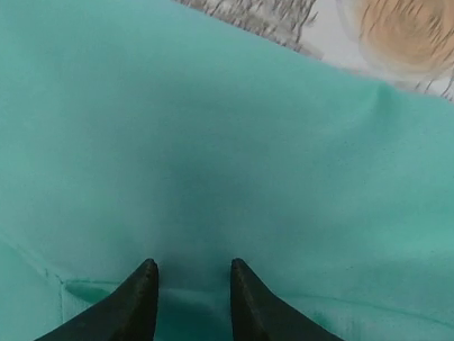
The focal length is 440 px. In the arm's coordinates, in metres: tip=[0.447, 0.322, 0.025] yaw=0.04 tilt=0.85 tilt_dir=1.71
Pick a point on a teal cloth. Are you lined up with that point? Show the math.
Teal cloth: pixel (51, 127)
Going straight down, the gripper lands at: (195, 265)
Gap right in the image ≈ -0.051 m
Gap up in the image ≈ 0.049 m
Image right, in the arm's axes = (cos(yaw), sin(yaw)) = (cos(0.04), sin(0.04)) = (0.999, 0.040)
Image up, in the arm's axes = (-sin(yaw), cos(yaw)) = (-0.040, 0.999)
Move = gap right × image right + gap up × image up = -0.051 × (0.999, 0.040) + 0.049 × (-0.040, 0.999) = (-0.053, 0.047) m
New position = tip + move = (0.447, 0.322) + (-0.053, 0.047) = (0.394, 0.369) m
Distance to move = √((-0.053)² + 0.047²) = 0.071 m
Lined up (within 0.02 m)? 0.071 ≥ 0.02, so no
